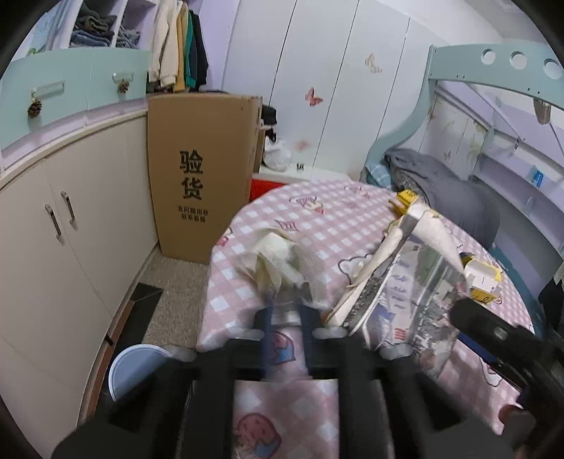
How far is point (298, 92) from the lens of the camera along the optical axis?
3.868ft

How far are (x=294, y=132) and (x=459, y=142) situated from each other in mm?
1410

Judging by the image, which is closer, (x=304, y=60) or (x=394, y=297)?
(x=394, y=297)

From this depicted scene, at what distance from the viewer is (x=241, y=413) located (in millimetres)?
91

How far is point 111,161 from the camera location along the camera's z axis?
0.532m

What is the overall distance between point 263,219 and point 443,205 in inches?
42.50

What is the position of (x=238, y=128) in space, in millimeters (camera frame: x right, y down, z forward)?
(-162, -382, 699)

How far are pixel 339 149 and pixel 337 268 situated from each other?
1.403m

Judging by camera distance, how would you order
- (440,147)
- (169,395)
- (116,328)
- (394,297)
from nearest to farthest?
(169,395)
(394,297)
(116,328)
(440,147)

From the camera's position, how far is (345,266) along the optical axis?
0.704 feet

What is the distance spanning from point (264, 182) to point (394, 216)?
0.957m

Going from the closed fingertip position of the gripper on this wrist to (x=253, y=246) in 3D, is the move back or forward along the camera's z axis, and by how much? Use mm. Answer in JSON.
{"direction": "forward", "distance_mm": 77}

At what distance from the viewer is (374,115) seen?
124.6 centimetres

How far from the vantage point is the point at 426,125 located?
1230mm

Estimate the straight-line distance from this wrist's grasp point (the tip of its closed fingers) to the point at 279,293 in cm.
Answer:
3.4

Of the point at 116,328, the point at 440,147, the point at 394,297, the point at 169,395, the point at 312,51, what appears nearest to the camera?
the point at 169,395

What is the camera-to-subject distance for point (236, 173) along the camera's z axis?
2.666ft

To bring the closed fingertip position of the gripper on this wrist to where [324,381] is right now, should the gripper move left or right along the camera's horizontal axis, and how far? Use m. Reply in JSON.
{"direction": "right", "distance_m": 0.027}

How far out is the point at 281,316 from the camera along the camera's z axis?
0.151m

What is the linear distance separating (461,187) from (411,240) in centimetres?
126.4

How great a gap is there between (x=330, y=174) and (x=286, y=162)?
341 mm

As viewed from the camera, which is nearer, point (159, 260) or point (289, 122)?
point (159, 260)

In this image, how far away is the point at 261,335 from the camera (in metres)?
0.090

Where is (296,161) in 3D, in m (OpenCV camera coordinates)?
(0.095, -0.525, 1.472)

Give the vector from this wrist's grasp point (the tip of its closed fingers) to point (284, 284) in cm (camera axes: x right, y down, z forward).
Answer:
(0.1, 0.3, 3.6)

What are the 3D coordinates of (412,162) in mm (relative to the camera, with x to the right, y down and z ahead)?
(820, -462, 1150)
